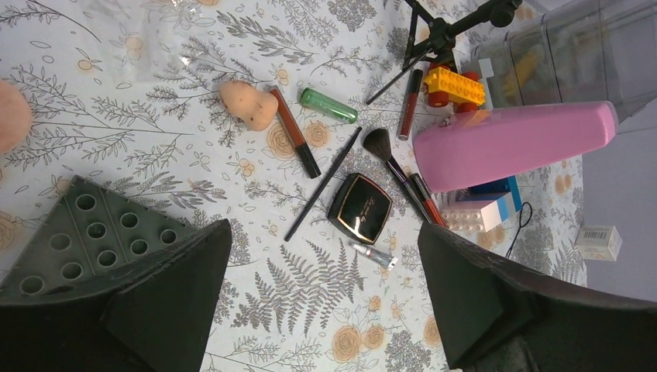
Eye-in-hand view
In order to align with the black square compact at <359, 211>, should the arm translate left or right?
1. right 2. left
1

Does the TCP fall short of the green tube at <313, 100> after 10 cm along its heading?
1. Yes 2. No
1

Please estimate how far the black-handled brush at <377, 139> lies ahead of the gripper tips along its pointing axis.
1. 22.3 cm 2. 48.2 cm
1

